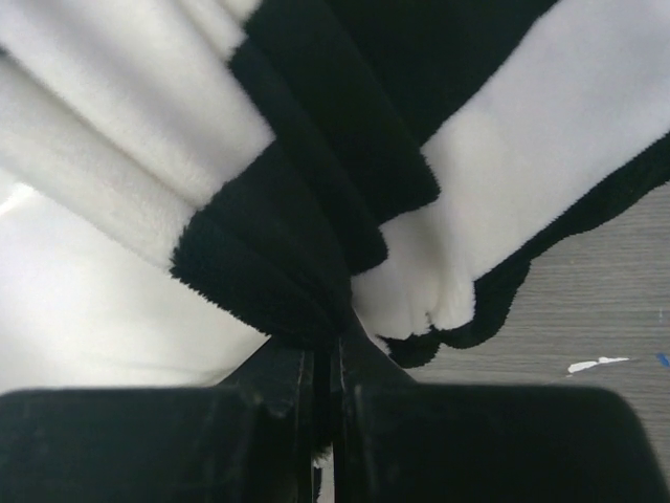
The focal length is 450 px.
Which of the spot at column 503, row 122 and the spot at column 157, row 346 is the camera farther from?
the spot at column 157, row 346
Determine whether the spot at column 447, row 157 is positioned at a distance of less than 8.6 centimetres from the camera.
no
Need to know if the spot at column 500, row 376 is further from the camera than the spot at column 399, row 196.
yes
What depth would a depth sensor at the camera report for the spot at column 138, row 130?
10.9 centimetres
